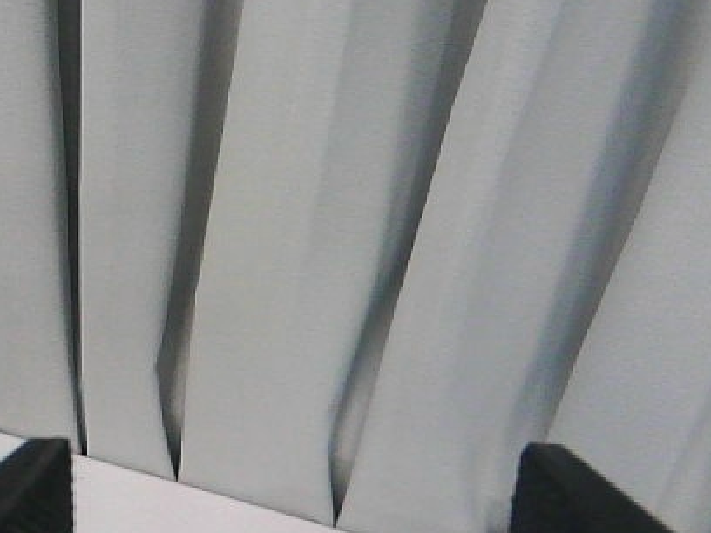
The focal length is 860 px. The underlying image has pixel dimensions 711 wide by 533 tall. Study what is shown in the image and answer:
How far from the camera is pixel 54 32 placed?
1.698 ft

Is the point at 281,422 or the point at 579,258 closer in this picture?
the point at 579,258

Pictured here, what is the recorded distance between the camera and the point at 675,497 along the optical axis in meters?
0.58

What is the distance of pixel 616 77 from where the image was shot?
47.9 centimetres

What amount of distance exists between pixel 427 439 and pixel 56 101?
0.33m

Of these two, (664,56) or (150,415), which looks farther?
(150,415)

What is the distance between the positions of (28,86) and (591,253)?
1.176 ft

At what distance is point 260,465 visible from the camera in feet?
2.07

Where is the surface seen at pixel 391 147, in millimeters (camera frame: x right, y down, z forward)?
(21, -70, 507)

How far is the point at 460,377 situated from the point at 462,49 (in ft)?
0.66

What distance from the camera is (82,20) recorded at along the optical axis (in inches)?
19.13

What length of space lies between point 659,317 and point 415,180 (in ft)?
0.53

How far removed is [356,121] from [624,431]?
0.25 meters

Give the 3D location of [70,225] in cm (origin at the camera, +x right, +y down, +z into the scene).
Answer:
(-19.7, -2.8, 58.2)

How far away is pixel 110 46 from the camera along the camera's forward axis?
48.6 cm

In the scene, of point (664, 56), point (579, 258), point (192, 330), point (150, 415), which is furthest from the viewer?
point (150, 415)

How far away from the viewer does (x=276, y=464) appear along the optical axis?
2.056 feet

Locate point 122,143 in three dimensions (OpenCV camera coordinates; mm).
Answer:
(-140, -74, 512)

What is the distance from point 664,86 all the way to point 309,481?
0.36 m

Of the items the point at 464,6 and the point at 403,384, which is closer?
the point at 464,6

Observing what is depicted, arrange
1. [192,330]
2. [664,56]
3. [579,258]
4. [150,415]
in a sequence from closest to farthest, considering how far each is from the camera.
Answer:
1. [664,56]
2. [579,258]
3. [192,330]
4. [150,415]

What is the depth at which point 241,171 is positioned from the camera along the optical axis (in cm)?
51.4

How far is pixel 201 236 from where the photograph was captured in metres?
0.57
